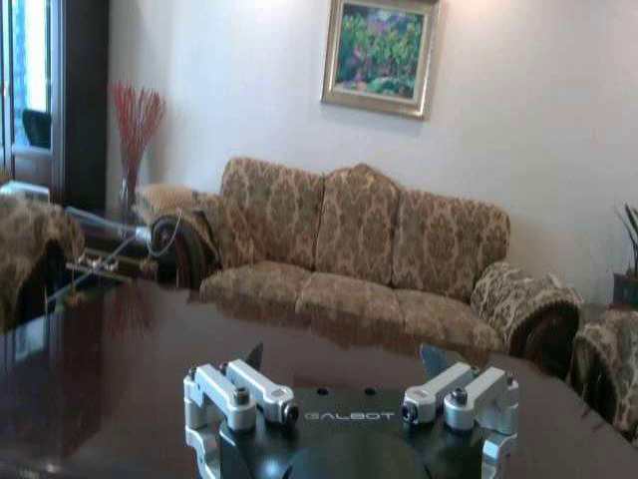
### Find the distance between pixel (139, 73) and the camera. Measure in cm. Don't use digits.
Two hundred sixty-six centimetres.

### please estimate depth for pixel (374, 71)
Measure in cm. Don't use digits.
Two hundred forty-six centimetres.

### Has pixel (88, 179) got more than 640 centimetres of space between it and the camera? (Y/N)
N.

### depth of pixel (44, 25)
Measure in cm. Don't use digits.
Two hundred twenty-eight centimetres.

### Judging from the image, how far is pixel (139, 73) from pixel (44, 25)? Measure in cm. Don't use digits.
Sixty centimetres.

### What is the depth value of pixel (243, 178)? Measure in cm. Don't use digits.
Two hundred thirty-three centimetres.

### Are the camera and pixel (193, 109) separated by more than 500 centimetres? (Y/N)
N.

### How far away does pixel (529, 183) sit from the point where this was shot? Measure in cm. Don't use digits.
Two hundred forty-three centimetres.

